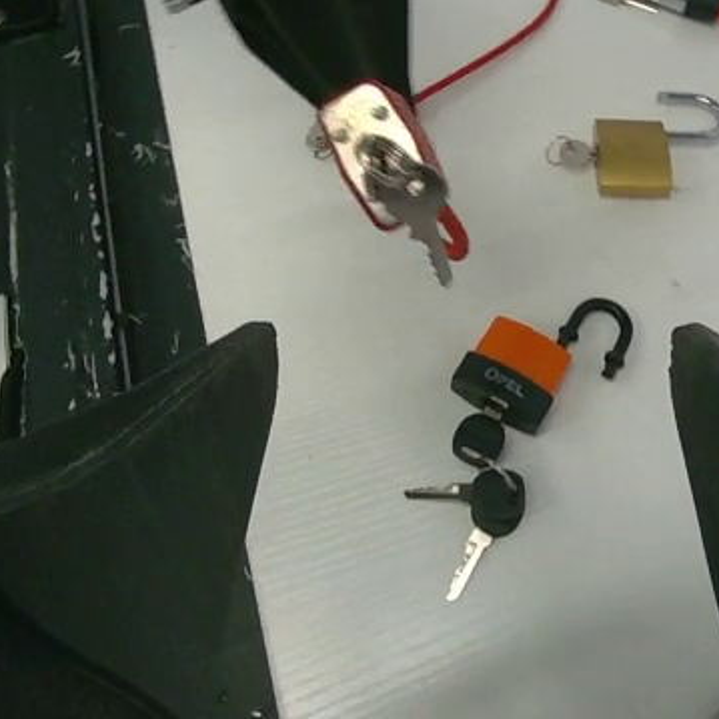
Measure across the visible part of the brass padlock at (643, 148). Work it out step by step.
Real size ~ 5.0 cm
Edge pixels: (631, 120), (665, 197)
Apparent size = sqrt((665 - 631)**2 + (197 - 120)**2) = 84 px
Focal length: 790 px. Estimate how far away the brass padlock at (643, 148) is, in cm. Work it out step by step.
Distance = focal length * real size / apparent size = 790 * 5.0 / 84 = 47.0 cm
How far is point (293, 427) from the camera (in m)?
0.365
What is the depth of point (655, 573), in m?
0.337
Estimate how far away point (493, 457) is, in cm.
34.6
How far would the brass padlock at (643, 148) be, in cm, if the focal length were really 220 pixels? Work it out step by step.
Distance = focal length * real size / apparent size = 220 * 5.0 / 84 = 13.1 cm
